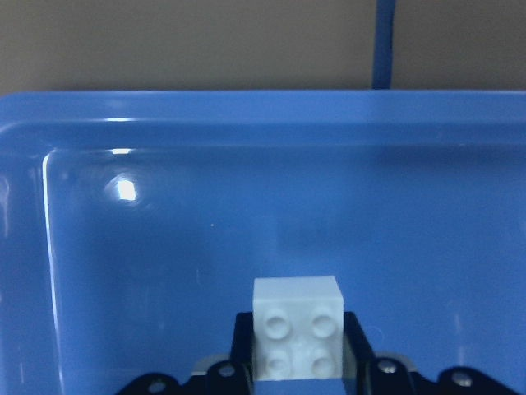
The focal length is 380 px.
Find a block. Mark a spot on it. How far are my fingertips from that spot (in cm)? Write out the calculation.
Where the fingertips would meet: at (294, 335), depth ≈ 16.0 cm
Block: at (298, 310), depth ≈ 13.7 cm
Forward = object depth − fingertip depth = 13.7 − 16.0 = -2.3 cm
Right of the fingertips ≈ 0.0 cm
Down from the fingertips ≈ -1.7 cm
Straight-line distance = √(forward² + right² + down²) = √((-2.3)² + 0.0² + (-1.7)²) = 2.9 cm
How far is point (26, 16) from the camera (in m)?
0.167
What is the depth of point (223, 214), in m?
0.183
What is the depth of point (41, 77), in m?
0.171
